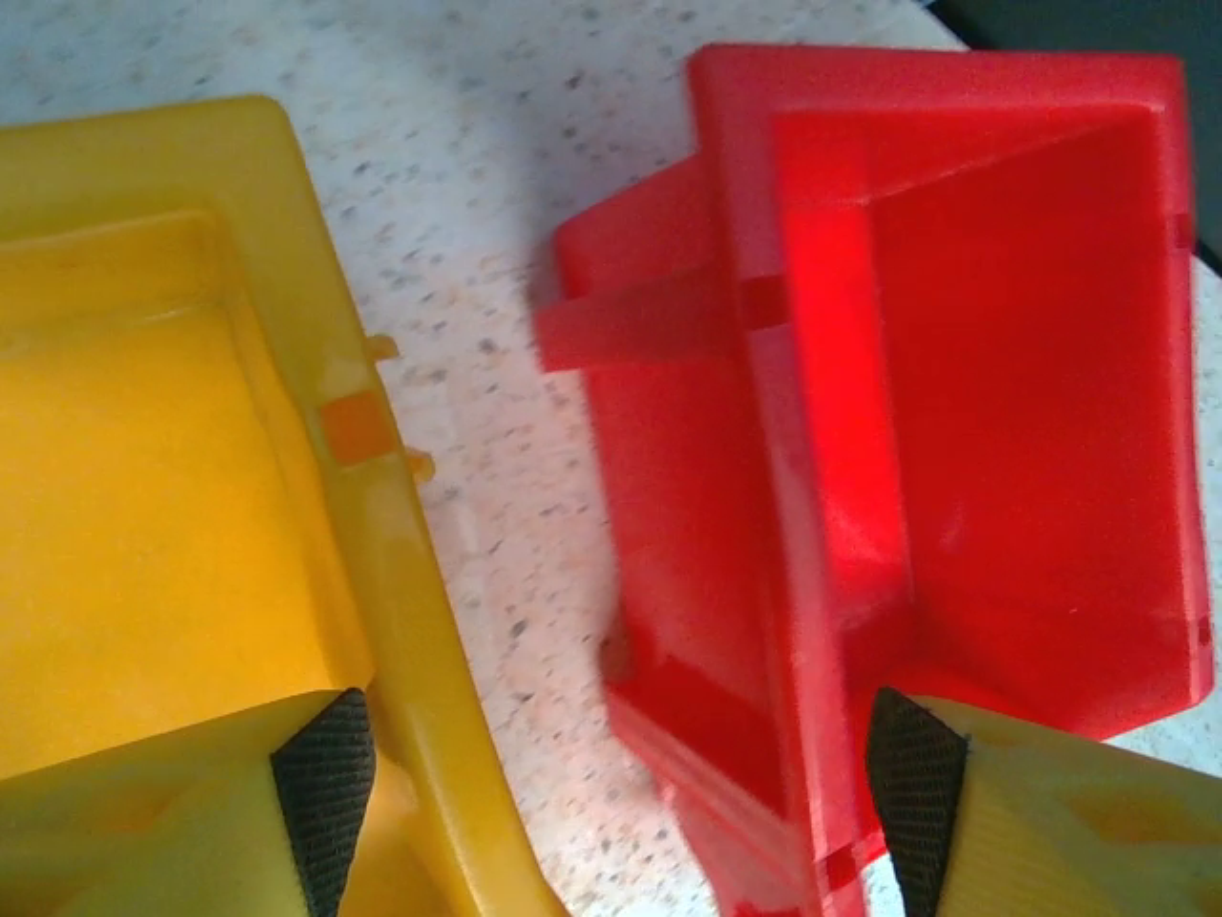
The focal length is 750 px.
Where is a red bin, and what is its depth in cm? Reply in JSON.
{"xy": [669, 478], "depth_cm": 14.4}
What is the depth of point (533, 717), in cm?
17.7
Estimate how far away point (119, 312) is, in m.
0.131
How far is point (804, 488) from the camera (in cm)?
10.8
